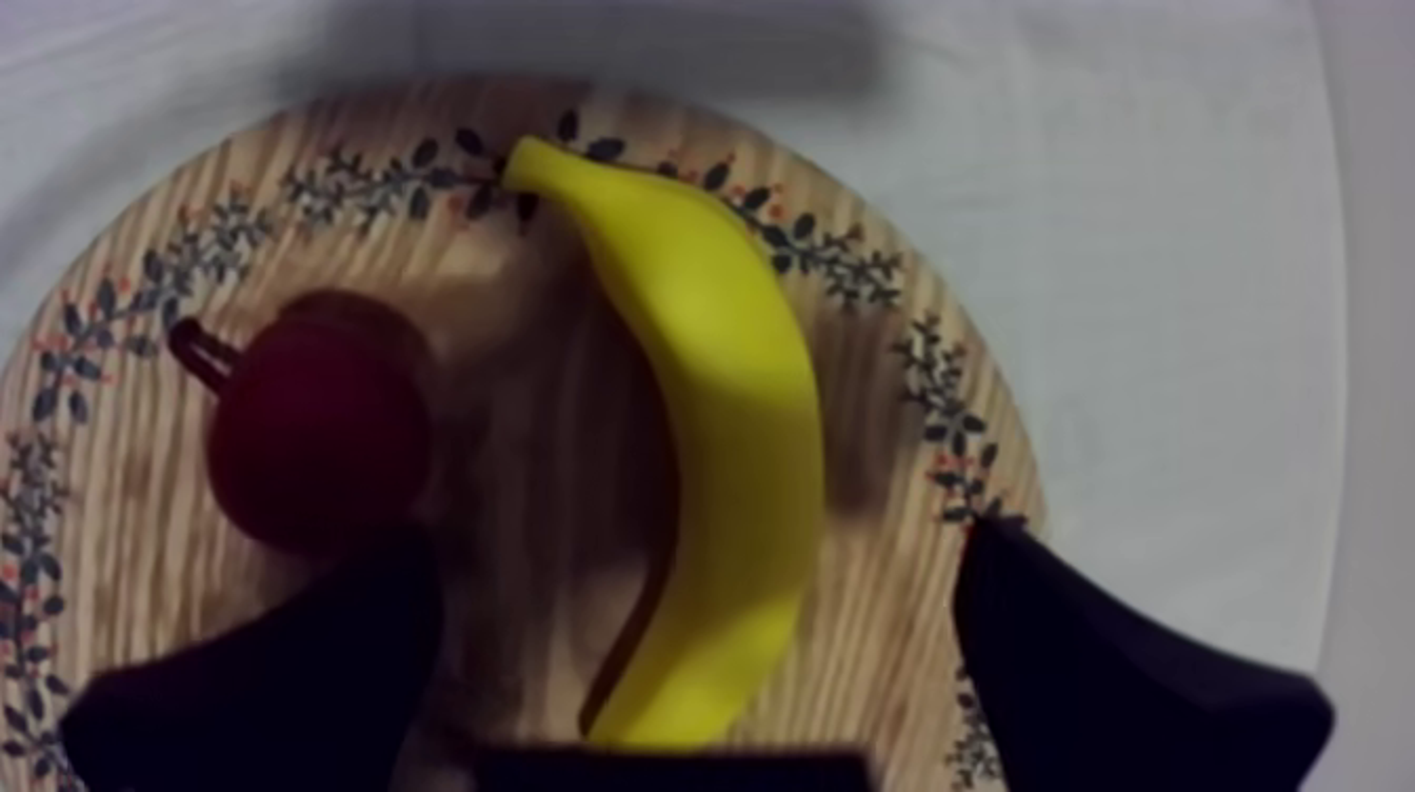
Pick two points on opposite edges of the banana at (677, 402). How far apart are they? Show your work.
Real size ≈ 12.2 cm
Opposite edges: (643, 173), (726, 729)
Apparent size = √((726 - 643)² + (729 - 173)²) = 562 px
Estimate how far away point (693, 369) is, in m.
0.161
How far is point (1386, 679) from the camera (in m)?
0.292
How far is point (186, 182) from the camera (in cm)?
14.6
